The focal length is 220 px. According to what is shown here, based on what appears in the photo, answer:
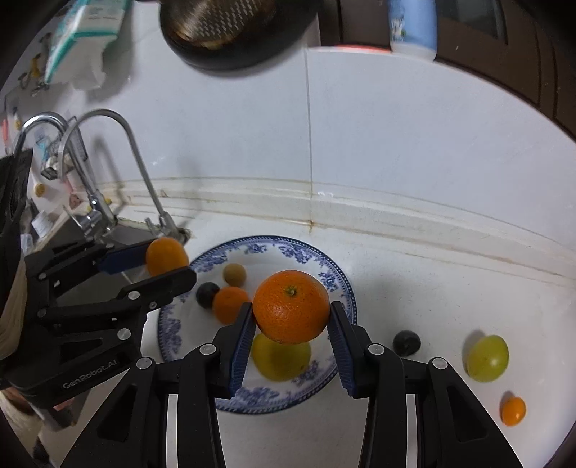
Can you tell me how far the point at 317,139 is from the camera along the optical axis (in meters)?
0.26

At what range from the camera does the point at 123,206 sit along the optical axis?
470 mm

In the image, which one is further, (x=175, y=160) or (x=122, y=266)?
(x=175, y=160)

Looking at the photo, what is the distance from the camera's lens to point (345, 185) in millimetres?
293

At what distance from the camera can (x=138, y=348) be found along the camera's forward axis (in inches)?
2.92

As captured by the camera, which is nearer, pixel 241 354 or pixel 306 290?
pixel 241 354

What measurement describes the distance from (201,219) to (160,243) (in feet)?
0.82

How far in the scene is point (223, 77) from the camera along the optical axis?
224 millimetres

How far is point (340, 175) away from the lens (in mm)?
285

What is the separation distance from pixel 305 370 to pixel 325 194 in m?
0.23

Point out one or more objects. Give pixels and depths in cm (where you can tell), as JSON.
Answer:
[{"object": "dark plum", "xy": [406, 343], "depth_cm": 17.2}, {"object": "small orange", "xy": [513, 410]}, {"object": "small tan fruit", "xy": [234, 274], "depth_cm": 25.0}, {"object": "green fruit", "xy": [488, 357]}, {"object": "faucet", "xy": [149, 185], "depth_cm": 27.3}, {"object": "dimpled orange", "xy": [291, 307], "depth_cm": 10.2}]

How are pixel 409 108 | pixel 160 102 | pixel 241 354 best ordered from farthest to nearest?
1. pixel 160 102
2. pixel 409 108
3. pixel 241 354

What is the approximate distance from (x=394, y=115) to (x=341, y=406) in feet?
1.01

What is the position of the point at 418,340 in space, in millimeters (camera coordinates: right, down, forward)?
(121, 87, 173)

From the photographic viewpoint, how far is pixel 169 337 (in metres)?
0.20

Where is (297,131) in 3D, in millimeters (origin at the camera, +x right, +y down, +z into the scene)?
(8, -149, 259)

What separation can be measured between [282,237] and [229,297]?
119mm

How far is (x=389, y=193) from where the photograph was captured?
0.28 m
